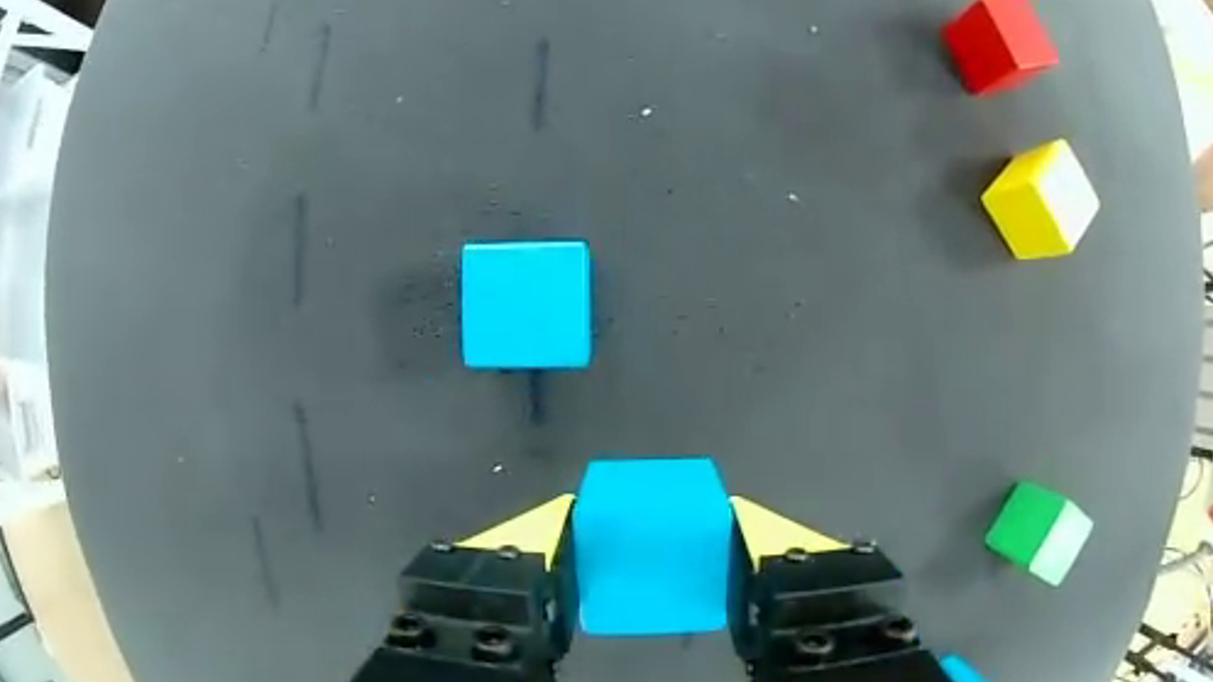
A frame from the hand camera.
### If a robot used the matte blue cube seen at <522, 287>'s position as its estimate of where the small green cube seen at <1038, 531> is, which way would that estimate be off in the image, right or left?
left

### Should I tell a person facing the camera to turn to their right from the matte blue cube seen at <522, 287> to find the small green cube seen at <1038, 531>?
no

### If the camera were level and pointing due north, would the yellow cube seen at <1038, 201> be toward the west or east?
east

### Which side of the photo, top or bottom, should a crop start from so that the yellow cube seen at <1038, 201> disappears before the red cube seen at <1001, 47>?
bottom

